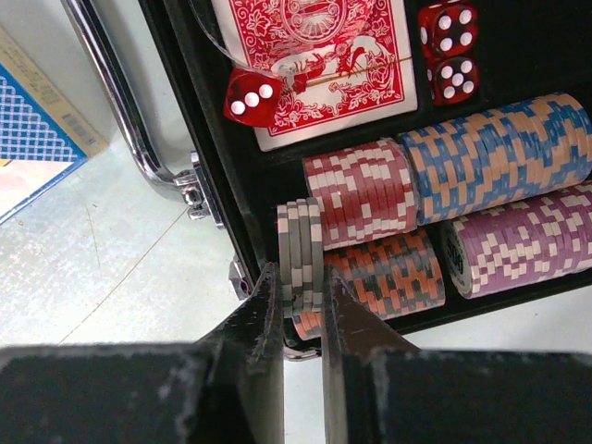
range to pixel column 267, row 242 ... 16.2 cm
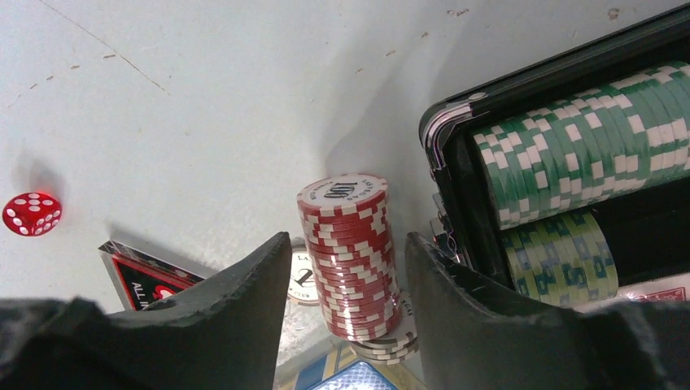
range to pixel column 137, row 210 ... 19.1 cm
